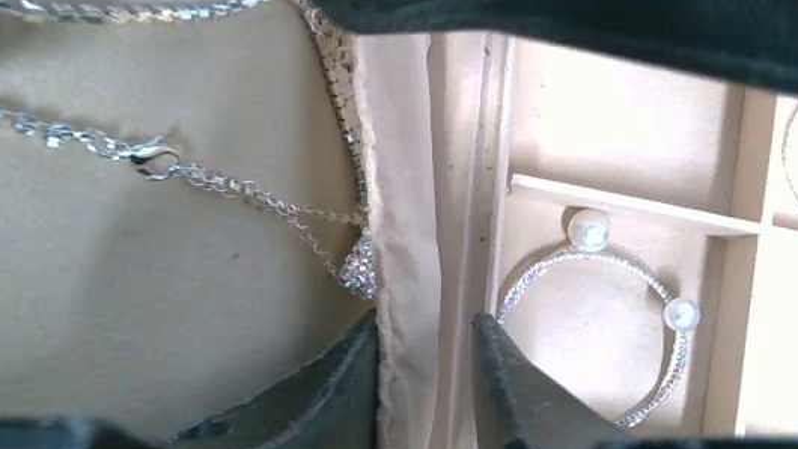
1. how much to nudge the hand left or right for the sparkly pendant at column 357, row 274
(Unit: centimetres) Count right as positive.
-1.6
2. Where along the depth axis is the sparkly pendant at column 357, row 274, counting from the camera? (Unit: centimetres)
13.2
